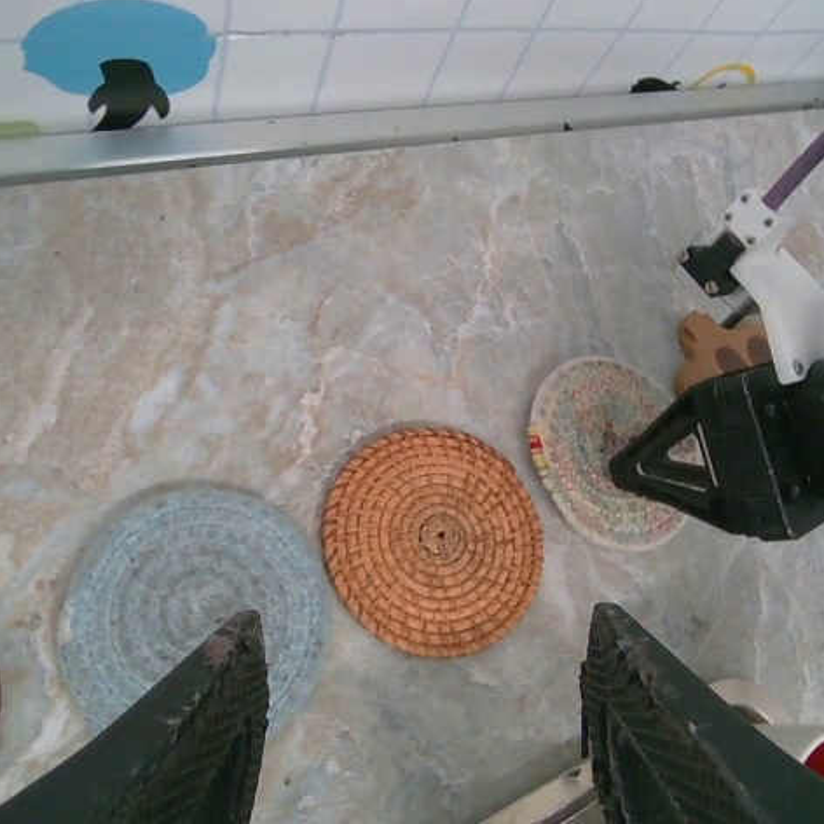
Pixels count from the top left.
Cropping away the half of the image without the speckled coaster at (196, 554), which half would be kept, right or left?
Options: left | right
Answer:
left
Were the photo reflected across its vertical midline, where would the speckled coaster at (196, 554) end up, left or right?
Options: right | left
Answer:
right
